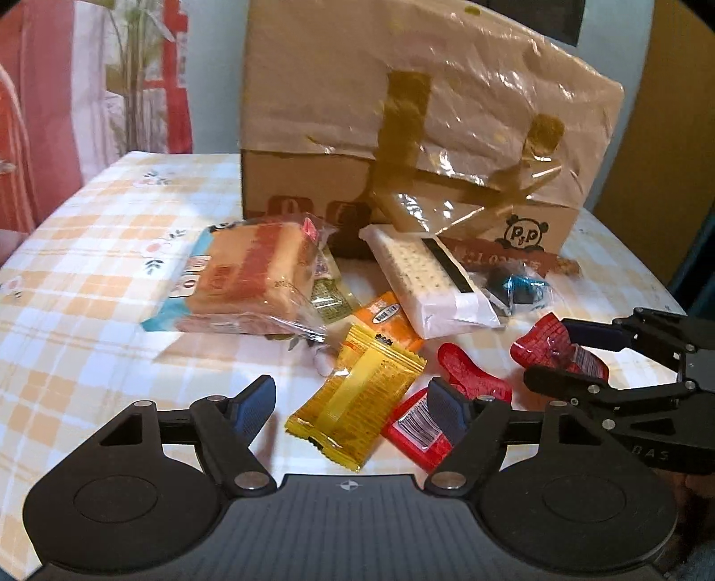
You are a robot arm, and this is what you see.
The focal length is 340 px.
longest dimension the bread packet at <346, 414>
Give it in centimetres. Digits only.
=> 6.8
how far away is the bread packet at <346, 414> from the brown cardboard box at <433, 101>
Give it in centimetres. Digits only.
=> 19.8
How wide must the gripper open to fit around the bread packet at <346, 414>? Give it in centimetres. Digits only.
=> 3.6
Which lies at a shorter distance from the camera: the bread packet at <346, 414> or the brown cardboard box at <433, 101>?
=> bread packet
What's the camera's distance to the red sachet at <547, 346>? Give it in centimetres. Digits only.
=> 18.2
